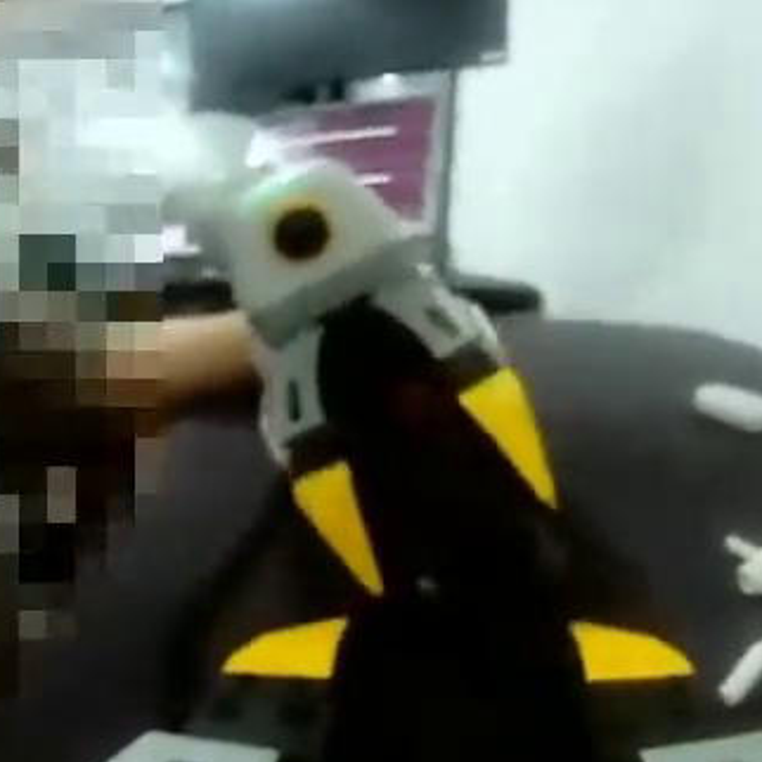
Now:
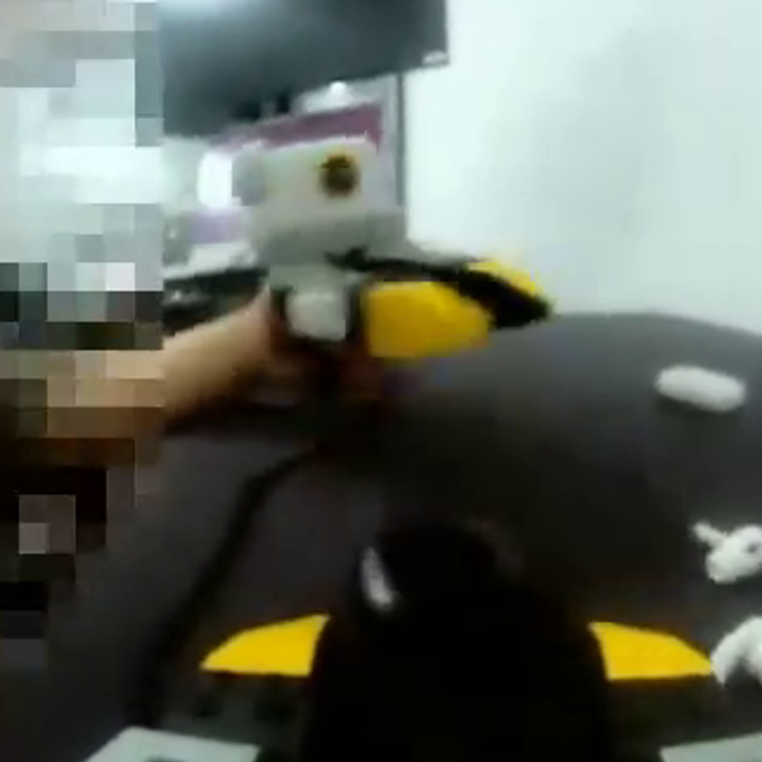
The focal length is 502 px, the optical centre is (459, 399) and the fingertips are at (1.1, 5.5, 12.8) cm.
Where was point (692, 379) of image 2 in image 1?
[727, 398]
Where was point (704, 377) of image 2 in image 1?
[739, 396]
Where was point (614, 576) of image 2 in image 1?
[642, 583]
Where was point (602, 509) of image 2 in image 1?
[634, 517]
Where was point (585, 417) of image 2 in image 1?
[619, 429]
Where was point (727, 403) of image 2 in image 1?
[761, 423]
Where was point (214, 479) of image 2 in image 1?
[244, 467]
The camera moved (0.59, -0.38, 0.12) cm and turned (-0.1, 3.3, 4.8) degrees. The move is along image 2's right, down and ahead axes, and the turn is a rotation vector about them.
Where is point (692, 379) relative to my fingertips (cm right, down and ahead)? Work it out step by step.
Same point in image 1: (727, 398)
Lens distortion: too large to triangulate
Depth ≈ 31.9 cm
Right of the camera ≈ 16.0 cm
Down from the camera ≈ -1.4 cm
From the fingertips = (right, down, depth) - fingertips = (16.0, -1.4, 31.9) - (1.1, 5.5, 12.8) = (14.9, -6.9, 19.1) cm
Is that point where the fingertips would close? no
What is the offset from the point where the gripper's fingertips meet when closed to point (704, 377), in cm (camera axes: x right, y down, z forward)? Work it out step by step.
Same point in image 1: (739, 396)
Lens distortion: too large to triangulate
Depth ≈ 32.1 cm
Right of the camera ≈ 17.1 cm
Down from the camera ≈ -1.5 cm
From the fingertips = (right, down, depth) - fingertips = (17.1, -1.5, 32.1) - (1.1, 5.5, 12.8) = (16.0, -7.0, 19.3) cm
Is that point where the fingertips would close? no
